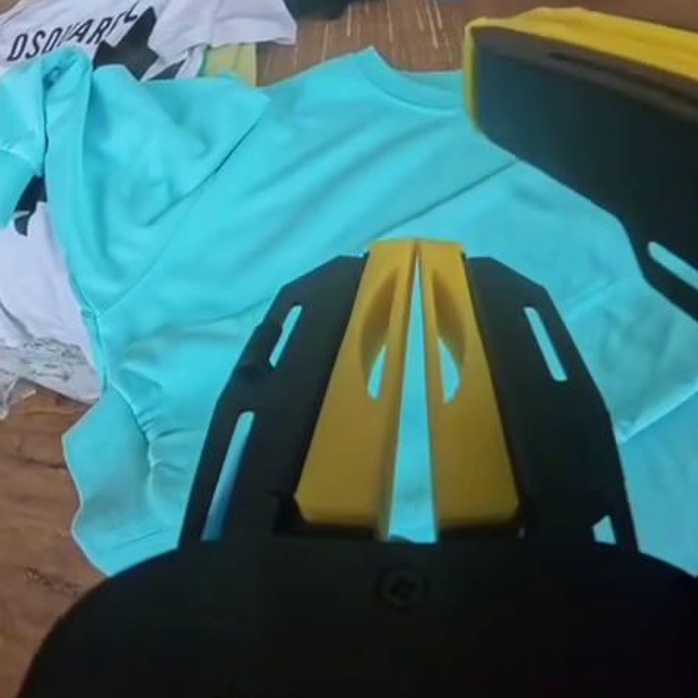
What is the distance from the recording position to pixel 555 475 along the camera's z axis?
67 mm

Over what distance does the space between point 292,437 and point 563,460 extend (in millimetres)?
46

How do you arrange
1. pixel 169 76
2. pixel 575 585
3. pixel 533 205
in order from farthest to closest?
1. pixel 169 76
2. pixel 533 205
3. pixel 575 585

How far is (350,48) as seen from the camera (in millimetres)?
545

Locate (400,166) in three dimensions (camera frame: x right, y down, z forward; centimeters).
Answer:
(5.2, -18.9, 43.3)

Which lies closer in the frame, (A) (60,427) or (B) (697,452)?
(B) (697,452)

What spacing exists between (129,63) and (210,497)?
2.135ft

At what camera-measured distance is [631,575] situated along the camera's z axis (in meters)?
0.050

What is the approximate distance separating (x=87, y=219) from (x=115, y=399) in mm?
172

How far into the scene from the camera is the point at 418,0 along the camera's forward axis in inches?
22.59

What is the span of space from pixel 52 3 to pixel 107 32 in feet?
0.797

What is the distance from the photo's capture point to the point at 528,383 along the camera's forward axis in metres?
0.079

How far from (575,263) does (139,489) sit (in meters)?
0.402

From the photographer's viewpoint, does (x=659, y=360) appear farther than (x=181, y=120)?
No

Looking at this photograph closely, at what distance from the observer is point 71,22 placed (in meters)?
0.611

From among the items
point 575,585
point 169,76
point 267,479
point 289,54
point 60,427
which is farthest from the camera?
point 60,427

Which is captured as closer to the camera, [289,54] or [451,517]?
[451,517]

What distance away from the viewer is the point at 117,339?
370mm

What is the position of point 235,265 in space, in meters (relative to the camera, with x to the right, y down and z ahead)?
(-0.106, -0.073, 0.401)

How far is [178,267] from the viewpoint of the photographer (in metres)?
0.393

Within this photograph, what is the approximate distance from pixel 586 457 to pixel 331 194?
15.94 inches

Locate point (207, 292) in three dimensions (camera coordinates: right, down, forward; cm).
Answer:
(-12.7, -4.6, 38.9)

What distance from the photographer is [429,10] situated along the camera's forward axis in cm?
56.0
